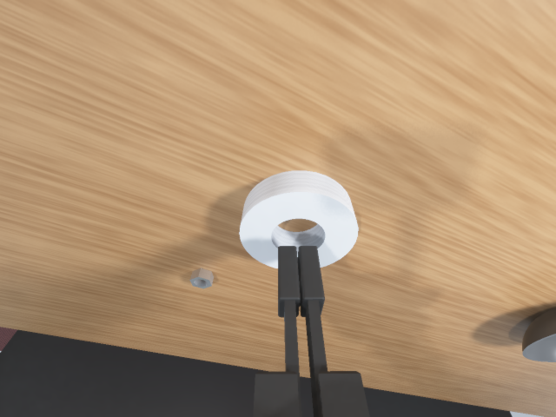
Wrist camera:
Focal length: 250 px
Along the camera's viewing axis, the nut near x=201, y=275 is 200 millimeters out.
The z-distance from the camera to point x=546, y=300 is 226 millimeters.
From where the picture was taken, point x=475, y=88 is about 107 millimeters away.
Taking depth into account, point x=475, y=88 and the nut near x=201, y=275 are 203 millimeters apart.
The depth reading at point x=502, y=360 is 335 millimeters.
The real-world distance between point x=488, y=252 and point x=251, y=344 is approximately 273 millimeters.
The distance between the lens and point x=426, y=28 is 93 millimeters.
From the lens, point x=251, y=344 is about 318 millimeters away.
